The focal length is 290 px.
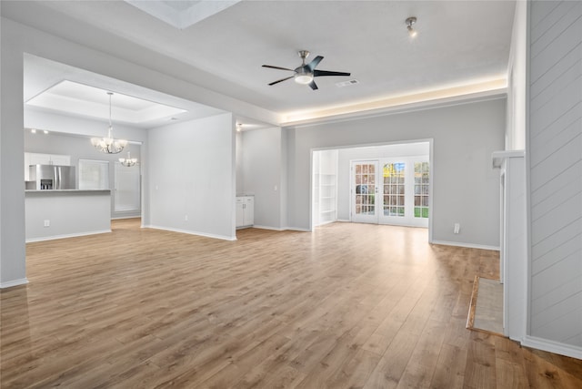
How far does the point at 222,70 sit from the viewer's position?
4.81 meters

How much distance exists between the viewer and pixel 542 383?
170 cm

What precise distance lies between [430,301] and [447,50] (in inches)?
133

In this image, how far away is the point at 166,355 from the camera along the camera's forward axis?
6.52 ft

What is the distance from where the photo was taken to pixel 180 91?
16.9 ft

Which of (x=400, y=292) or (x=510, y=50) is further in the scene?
(x=510, y=50)

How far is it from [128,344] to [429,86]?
5955mm

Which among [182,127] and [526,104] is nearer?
[526,104]

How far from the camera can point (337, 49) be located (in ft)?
13.4

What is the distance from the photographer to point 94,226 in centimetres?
704

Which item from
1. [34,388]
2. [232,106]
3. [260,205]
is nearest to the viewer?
[34,388]

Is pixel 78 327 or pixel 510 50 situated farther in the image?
pixel 510 50

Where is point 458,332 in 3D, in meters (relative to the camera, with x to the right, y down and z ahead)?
(1.33, 1.09, 2.33)

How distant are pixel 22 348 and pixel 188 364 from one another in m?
1.25

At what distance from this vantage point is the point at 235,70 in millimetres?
4789

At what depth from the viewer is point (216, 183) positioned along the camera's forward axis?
659 centimetres

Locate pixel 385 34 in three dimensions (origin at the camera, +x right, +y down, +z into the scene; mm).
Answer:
(1167, -1985, 3648)

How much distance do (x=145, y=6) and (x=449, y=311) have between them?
14.1ft

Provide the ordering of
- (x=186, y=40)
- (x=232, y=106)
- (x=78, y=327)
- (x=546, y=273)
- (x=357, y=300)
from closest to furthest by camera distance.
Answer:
(x=546, y=273) → (x=78, y=327) → (x=357, y=300) → (x=186, y=40) → (x=232, y=106)

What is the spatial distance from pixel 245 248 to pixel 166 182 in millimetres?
3569

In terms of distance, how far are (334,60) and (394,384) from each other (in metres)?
4.14

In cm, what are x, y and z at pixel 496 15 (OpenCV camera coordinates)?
(225, -197, 323)

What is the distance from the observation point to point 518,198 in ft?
7.18
